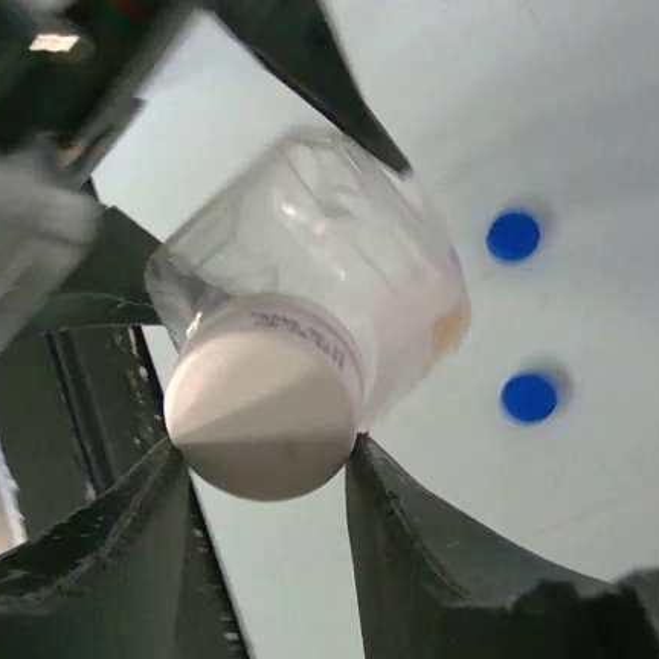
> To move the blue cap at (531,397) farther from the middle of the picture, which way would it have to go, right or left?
right
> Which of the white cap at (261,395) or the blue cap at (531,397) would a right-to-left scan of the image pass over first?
the blue cap
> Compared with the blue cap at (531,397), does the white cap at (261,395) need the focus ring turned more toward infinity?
no
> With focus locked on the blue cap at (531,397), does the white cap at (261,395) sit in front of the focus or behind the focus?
in front of the focus
